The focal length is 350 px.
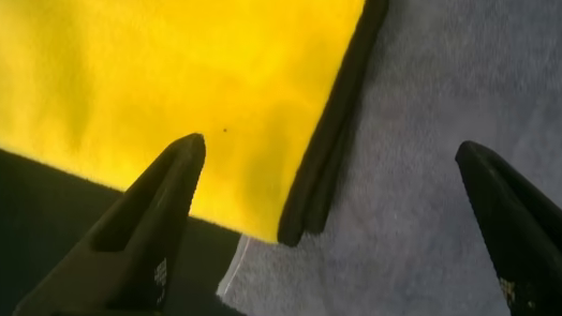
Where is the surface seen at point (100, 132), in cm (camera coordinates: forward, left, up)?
(19.1, 9.6, 1.4)

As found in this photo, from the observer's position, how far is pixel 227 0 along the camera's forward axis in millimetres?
178

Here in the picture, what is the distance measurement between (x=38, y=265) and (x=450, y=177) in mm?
258

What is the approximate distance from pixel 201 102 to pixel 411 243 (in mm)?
138

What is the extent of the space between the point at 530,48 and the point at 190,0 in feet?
0.576

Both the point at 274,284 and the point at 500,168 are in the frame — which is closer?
the point at 500,168

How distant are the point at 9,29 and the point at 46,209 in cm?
10.5

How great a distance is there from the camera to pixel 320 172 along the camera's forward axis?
17.5 centimetres

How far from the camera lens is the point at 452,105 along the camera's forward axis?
178 mm

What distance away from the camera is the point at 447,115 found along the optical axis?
0.587ft

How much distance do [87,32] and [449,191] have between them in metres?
0.210

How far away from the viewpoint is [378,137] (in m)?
0.184

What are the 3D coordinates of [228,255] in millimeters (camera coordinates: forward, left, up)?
(212, 31, -59)

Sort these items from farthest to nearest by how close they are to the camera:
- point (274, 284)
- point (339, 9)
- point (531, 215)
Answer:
point (274, 284), point (339, 9), point (531, 215)

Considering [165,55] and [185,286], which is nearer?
[165,55]

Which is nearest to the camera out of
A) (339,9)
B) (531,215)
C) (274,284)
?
(531,215)

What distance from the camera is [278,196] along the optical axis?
0.587ft

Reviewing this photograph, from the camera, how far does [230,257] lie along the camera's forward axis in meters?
0.212

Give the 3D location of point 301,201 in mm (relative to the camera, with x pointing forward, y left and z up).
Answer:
(174, -11, -22)

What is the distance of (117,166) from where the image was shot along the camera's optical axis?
0.630 feet

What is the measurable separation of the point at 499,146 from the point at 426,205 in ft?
0.160

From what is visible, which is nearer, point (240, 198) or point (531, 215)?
point (531, 215)

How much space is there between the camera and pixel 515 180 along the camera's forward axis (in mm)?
95
